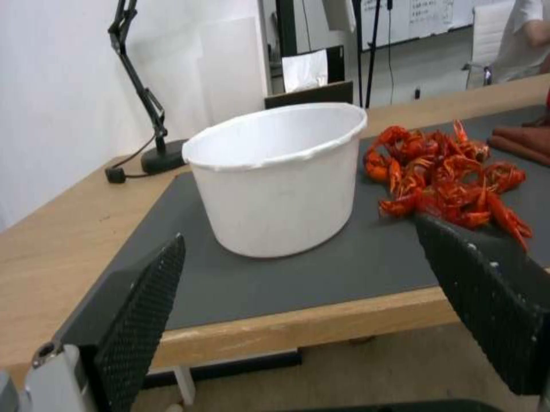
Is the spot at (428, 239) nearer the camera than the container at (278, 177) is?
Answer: yep
